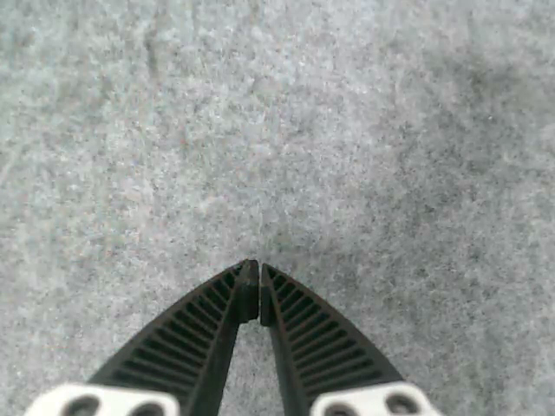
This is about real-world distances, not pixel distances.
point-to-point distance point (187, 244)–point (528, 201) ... 0.119 m
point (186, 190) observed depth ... 0.139 m
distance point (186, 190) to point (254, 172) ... 0.025 m
